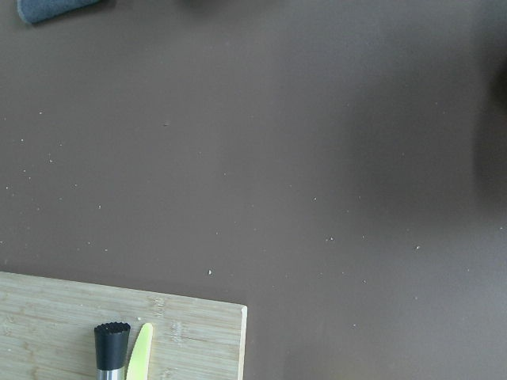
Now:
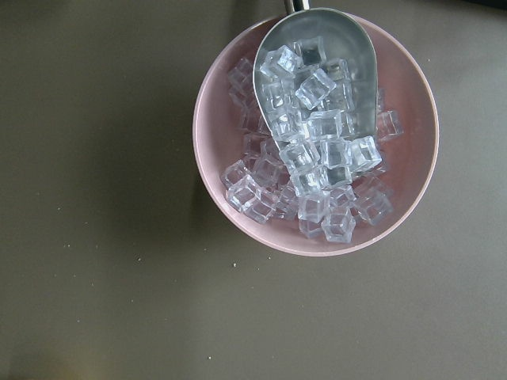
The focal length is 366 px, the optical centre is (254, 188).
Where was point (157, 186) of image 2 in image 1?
[425, 158]
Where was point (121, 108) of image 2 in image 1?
[368, 78]
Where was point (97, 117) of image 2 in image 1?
[342, 93]
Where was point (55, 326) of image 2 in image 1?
[330, 332]
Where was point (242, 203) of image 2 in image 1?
out of view
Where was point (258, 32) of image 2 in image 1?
out of view
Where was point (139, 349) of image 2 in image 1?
[435, 357]
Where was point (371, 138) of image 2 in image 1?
out of view
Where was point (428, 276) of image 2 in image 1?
out of view
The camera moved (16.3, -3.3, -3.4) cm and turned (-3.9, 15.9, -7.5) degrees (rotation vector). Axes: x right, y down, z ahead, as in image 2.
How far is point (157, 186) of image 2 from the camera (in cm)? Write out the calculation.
Same point in image 1: (425, 158)
Lens distortion: small
Without the rotation = (425, 158) rotated by (3.9, -15.9, 7.5) degrees = (317, 151)
Shift in x = 317 - 157 = 160 px
Pixels from centre = 317 - 254 = 63 px
Depth = (focal length * move right - pixels from centre * move ahead) / shift = (366 * 16.3 - 63 * (-3.4)) / 160 = (5965.8 - (-214.2)) / 160 = 6180 / 160 = 38.6 cm
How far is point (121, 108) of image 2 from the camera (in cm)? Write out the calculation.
Same point in image 1: (368, 78)
Lens distortion: small
Without the rotation = (368, 78) rotated by (3.9, -15.9, 7.5) degrees = (279, 66)
Shift in x = 279 - 121 = 158 px
Pixels from centre = 279 - 254 = 25 px
Depth = (focal length * move right - pixels from centre * move ahead) / shift = (366 * 16.3 - 25 * (-3.4)) / 158 = (5965.8 - (-85)) / 158 = 6050.8 / 158 = 38.3 cm
